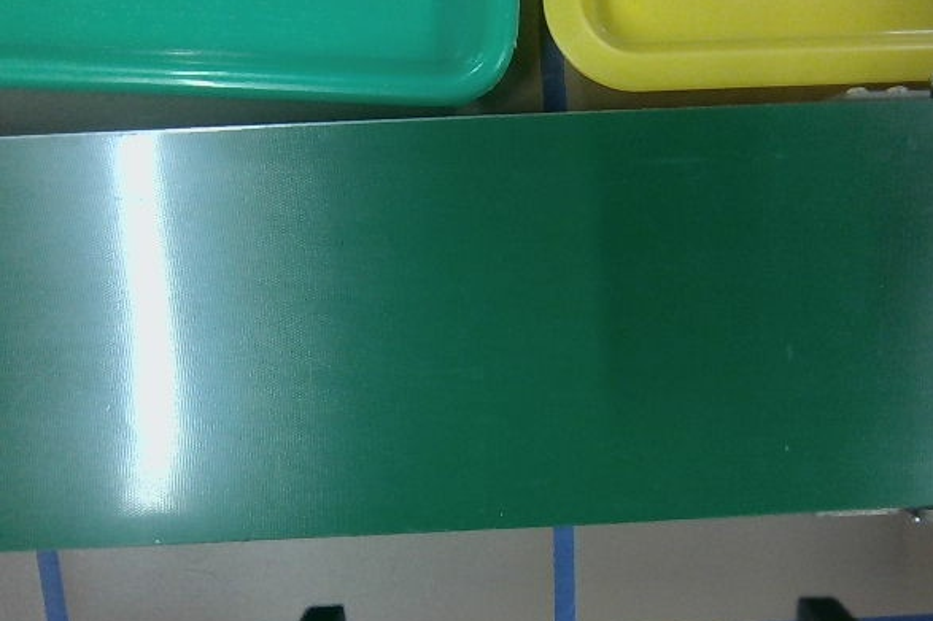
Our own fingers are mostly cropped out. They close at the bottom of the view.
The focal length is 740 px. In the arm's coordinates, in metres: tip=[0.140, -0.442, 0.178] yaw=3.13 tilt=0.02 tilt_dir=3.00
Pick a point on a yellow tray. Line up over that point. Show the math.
Yellow tray: pixel (641, 29)
Where the gripper would land: (538, 470)
Error right in the image ~ 0.049 m
Error up in the image ~ 0.175 m
Image right, in the arm's axes = (cos(yaw), sin(yaw)) = (cos(3.13), sin(3.13)) = (-1.000, 0.012)
Image up, in the arm's axes = (-sin(yaw), cos(yaw)) = (-0.012, -1.000)
Move = error right * image right + error up * image up = 0.049 * (-1.000, 0.012) + 0.175 * (-0.012, -1.000) = (-0.051, -0.174) m
Goal = tip + move = (0.140, -0.442) + (-0.051, -0.174) = (0.089, -0.616) m
Length of the move = sqrt((-0.051)**2 + (-0.174)**2) = 0.181 m
Lined up before the move (within 0.02 m)? 0.181 >= 0.02, so no
